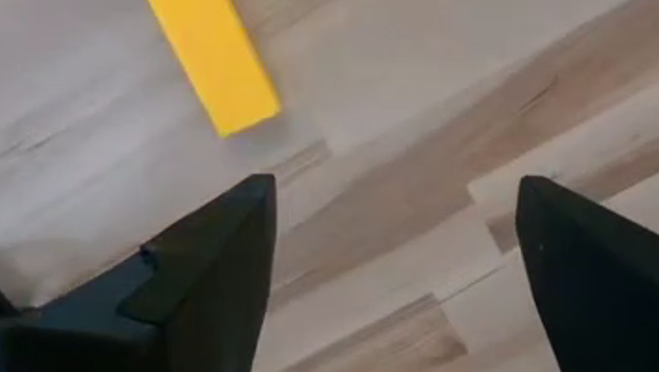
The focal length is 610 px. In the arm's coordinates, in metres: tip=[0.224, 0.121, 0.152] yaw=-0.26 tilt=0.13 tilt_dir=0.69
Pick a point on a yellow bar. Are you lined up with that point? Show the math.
Yellow bar: at (200, 25)
Where the gripper would land: (349, 55)
Offset right in the picture ≈ -0.062 m
Offset up in the picture ≈ 0.016 m
Picture right, in the arm's axes = (cos(yaw), sin(yaw)) = (cos(-0.26), sin(-0.26)) = (0.966, -0.257)
Picture up, in the arm's axes = (-sin(yaw), cos(yaw)) = (0.257, 0.966)
Move = offset right * picture right + offset up * picture up = -0.062 * (0.966, -0.257) + 0.016 * (0.257, 0.966) = (-0.056, 0.031) m
Target = tip + move = (0.224, 0.121) + (-0.056, 0.031) = (0.168, 0.152) m
Length of the move = sqrt((-0.056)^2 + 0.031^2) = 0.064 m
Lined up (within 0.02 m)? 0.064 >= 0.02, so no
